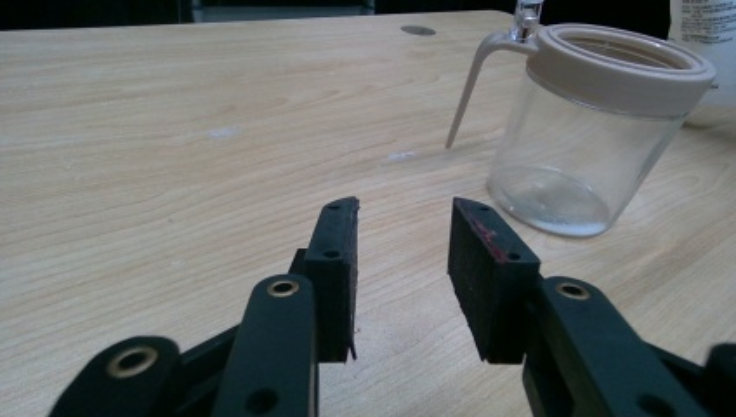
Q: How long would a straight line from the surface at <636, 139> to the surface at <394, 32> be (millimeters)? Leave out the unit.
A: 401
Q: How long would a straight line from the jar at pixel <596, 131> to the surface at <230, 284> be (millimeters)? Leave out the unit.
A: 181
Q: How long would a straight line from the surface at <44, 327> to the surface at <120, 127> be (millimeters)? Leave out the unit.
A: 158
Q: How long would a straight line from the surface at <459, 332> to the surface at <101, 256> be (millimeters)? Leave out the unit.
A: 164
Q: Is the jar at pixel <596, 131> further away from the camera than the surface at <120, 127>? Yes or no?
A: No.
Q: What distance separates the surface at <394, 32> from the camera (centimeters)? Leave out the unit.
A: 51
